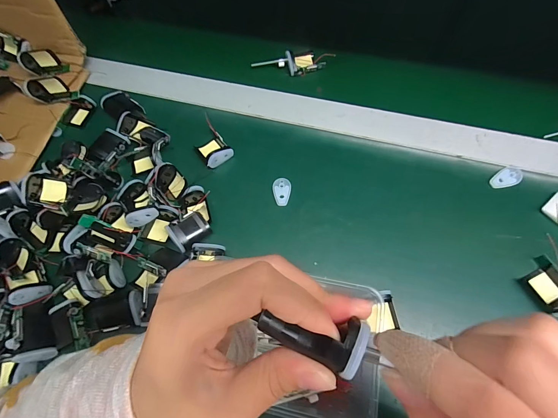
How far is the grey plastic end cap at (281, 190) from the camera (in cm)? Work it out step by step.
Edge pixels: (281, 177), (281, 206)
Physical size ≈ 3.5 cm
Size in the image = 206 - 177 = 29 px
Focal length ≈ 300 px
Depth = focal length * physical size / size in the image = 300 * 3.5 / 29 = 36.2 cm
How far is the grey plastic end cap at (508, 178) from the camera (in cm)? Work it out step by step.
Edge pixels: (488, 181), (523, 175)
Physical size ≈ 4.1 cm
Size in the image = sqrt((523 - 488)^2 + (181 - 175)^2) = 36 px
Depth = focal length * physical size / size in the image = 300 * 4.1 / 36 = 34.2 cm
